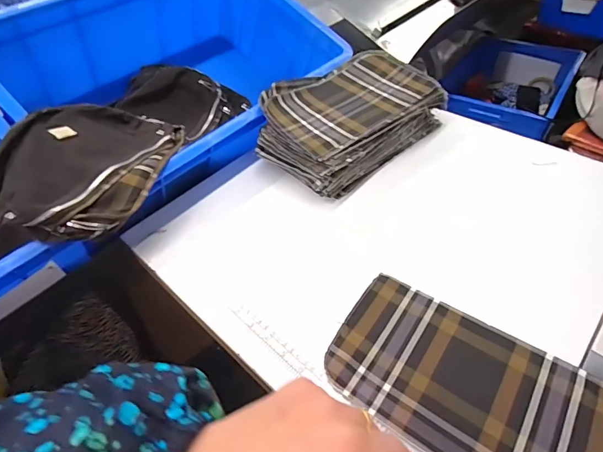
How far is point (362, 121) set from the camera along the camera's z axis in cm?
55.1

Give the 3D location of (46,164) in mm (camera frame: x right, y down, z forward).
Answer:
(-306, -74, 462)

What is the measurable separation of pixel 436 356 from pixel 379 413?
81mm

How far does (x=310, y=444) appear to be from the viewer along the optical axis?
173 millimetres

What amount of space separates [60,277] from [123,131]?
22.6 centimetres

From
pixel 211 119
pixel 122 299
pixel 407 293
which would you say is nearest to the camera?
pixel 407 293

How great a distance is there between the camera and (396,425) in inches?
13.53

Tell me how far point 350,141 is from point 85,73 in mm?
541

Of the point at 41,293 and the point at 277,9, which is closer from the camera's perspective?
the point at 41,293

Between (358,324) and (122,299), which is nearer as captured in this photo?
(358,324)

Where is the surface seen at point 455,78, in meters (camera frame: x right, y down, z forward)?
(0.532, -0.509, 1.311)

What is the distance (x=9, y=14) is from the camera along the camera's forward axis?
55.9 cm

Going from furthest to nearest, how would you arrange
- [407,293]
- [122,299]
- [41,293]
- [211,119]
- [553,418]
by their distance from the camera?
1. [122,299]
2. [211,119]
3. [41,293]
4. [407,293]
5. [553,418]

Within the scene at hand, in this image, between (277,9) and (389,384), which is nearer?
(389,384)

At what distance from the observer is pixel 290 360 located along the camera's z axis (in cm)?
39.7

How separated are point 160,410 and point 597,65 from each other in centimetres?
127.6

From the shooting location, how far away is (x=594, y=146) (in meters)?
0.98

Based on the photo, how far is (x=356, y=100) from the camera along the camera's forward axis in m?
0.59

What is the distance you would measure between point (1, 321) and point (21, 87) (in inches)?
15.86

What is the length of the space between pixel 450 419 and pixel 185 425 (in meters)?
0.25

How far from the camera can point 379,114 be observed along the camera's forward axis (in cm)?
56.1

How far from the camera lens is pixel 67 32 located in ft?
2.09

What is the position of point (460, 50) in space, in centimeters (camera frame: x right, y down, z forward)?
(56.9, -62.6, 135.6)
